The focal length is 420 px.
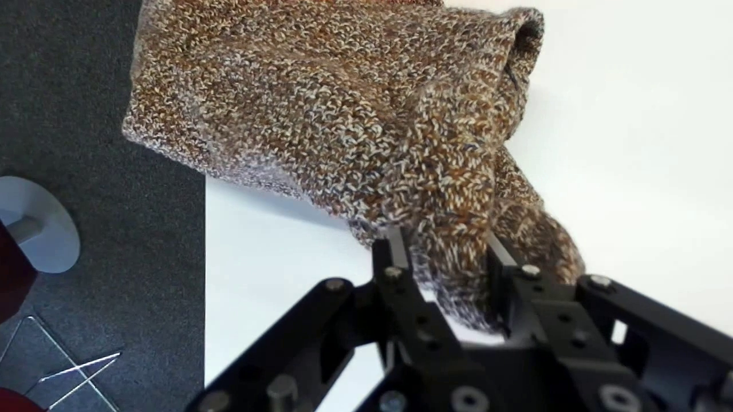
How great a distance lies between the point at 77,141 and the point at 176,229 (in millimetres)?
580

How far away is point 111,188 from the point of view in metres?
2.019

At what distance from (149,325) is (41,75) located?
1.417 meters

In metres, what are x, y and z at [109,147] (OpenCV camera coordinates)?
(-1.164, -0.272, 1.899)

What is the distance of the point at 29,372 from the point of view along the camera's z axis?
9.361 ft

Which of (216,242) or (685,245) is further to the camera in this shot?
(216,242)

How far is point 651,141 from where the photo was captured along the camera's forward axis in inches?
15.61

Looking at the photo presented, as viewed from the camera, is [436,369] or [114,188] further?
[114,188]

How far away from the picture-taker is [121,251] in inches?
87.06

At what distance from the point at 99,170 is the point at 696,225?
2.234m

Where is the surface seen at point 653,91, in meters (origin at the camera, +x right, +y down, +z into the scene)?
(0.261, -0.106, 0.382)

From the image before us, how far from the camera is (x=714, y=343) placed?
0.326 ft

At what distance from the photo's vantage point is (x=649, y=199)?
0.416m

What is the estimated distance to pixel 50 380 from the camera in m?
2.855

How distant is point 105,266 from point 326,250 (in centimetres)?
217.7

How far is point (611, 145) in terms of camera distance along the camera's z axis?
405 millimetres

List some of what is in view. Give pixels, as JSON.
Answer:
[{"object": "sweater", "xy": [320, 103]}]

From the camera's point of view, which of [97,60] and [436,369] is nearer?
[436,369]
